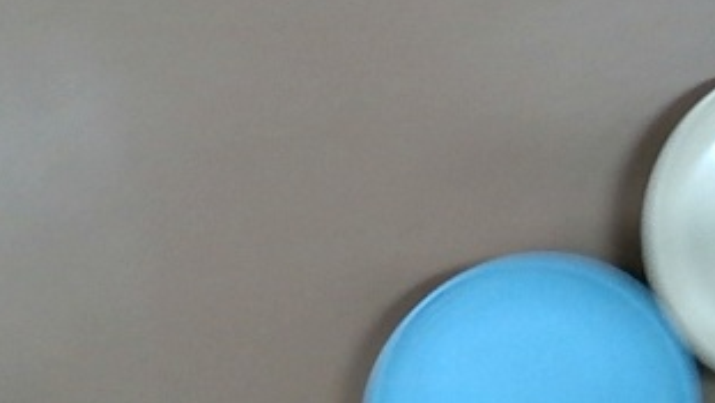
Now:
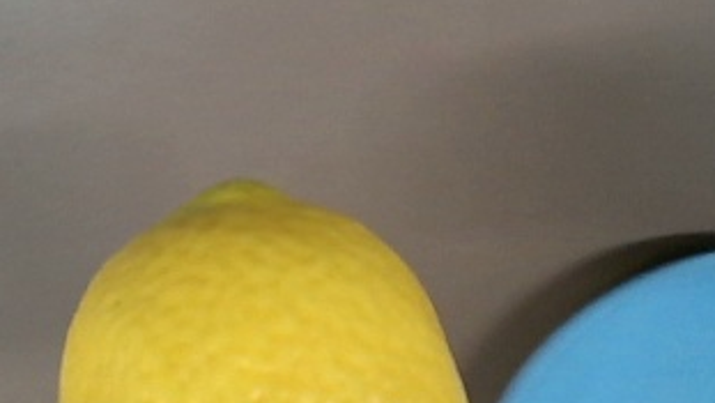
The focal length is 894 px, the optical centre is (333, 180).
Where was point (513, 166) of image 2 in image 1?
[407, 219]
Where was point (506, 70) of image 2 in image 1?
[399, 160]
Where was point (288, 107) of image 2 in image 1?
[271, 185]
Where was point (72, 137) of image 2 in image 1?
[138, 207]
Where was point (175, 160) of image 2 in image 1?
[202, 220]
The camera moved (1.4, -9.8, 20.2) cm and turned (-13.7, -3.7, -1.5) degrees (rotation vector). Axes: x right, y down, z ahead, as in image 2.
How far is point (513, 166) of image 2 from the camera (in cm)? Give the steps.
Match in image 1: (407, 219)
Lens distortion: small
Without the rotation = (407, 219) rotated by (13.7, 3.7, 1.5) degrees = (469, 5)
Parallax in y = 5 - 166 = -161 px
Pixels from centre = 5 - 180 = -175 px
Depth = (focal length × move down - pixels from centre × move ahead) / parallax = (894 × (-9.8) - (-175) × 20.2) / (-161) = (-8761.2 - (-3535)) / (-161) = -5226.2 / (-161) = 32.5 cm
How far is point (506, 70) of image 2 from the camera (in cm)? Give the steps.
Match in image 1: (399, 160)
Lens distortion: small
Without the rotation = (399, 160) rotated by (13.7, 3.7, 1.5) degrees = (464, -58)
Parallax in y = -58 - 70 = -128 px
Pixels from centre = -58 - 180 = -238 px
Depth = (focal length × move down - pixels from centre × move ahead) / parallax = (894 × (-9.8) - (-238) × 20.2) / (-128) = (-8761.2 - (-4807.6)) / (-128) = -3953.6 / (-128) = 30.9 cm
